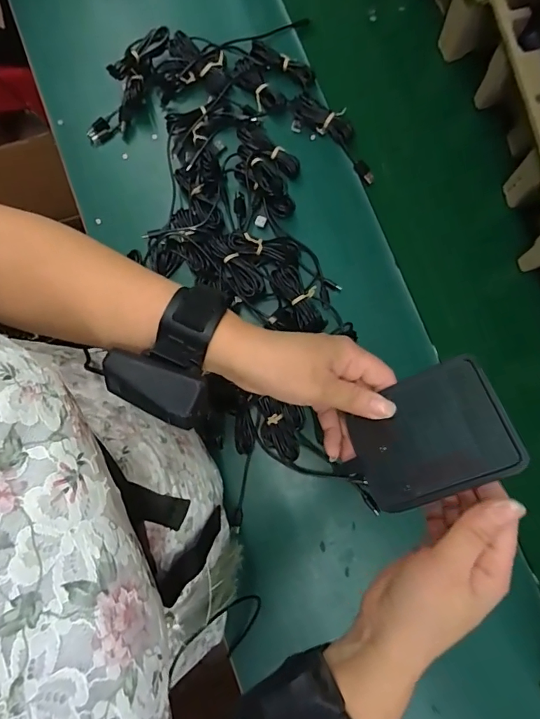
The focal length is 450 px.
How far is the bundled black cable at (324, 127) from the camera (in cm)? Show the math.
Edges: (289, 107), (370, 168)
True size: about 12.9 cm
Size in pixels = sqrt((370 - 289)^2 + (168 - 107)^2) = 101 px
Distance from the camera = focal length * true size / size in pixels = 450 * 12.9 / 101 = 57.5 cm
